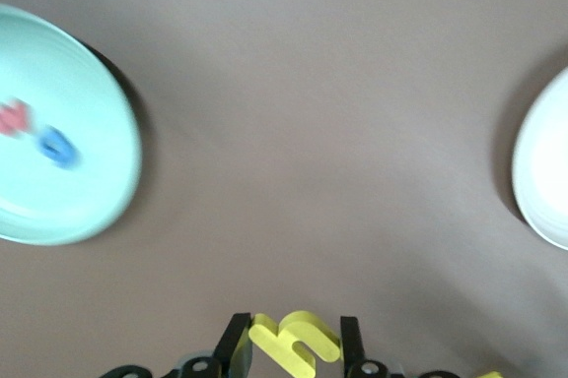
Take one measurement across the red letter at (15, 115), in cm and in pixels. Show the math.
Real size: about 3.0 cm
Endpoints: (15, 100), (15, 135)
Size in the image = 135 - 100 = 35 px
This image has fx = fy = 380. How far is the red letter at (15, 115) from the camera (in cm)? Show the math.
Distance from the camera = focal length * real size / size in the image = 380 * 3.0 / 35 = 32.6 cm
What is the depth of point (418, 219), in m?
0.387
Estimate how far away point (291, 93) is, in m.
0.342
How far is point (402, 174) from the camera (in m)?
0.371
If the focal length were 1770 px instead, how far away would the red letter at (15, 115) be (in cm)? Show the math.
Distance from the camera = focal length * real size / size in the image = 1770 * 3.0 / 35 = 151.7 cm
